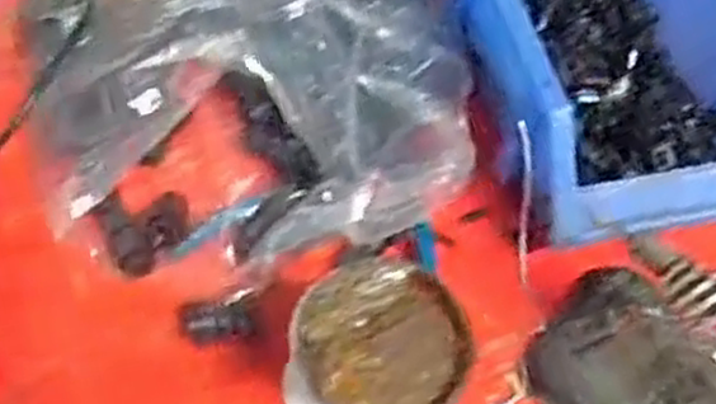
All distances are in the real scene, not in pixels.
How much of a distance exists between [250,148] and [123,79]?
9.6 cm

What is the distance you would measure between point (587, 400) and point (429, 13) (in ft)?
0.674

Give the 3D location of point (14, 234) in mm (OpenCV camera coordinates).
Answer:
(-168, 16, 448)

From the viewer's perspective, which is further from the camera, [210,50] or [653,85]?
[653,85]

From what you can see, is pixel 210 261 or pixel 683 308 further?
pixel 210 261

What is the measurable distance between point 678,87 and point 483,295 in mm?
153

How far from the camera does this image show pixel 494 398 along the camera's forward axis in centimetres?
43.6

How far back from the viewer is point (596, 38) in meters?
0.524

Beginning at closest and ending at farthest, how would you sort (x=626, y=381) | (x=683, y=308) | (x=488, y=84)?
(x=683, y=308) → (x=626, y=381) → (x=488, y=84)

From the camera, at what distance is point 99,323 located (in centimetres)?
43.5

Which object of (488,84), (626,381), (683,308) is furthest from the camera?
(488,84)

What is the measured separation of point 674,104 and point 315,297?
235 mm

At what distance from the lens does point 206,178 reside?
467mm

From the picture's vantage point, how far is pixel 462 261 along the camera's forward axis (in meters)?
0.478

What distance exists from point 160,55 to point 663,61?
10.73 inches

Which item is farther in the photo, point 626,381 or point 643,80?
point 643,80

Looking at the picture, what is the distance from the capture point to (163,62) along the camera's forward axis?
0.395m

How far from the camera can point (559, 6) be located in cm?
52.4

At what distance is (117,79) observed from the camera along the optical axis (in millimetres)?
397

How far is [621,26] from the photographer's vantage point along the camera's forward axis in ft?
1.713

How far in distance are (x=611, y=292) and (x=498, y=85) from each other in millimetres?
115

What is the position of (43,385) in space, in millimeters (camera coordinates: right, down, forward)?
(-142, 83, 418)

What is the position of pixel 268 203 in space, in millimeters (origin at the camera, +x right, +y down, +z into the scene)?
(-43, 1, 453)
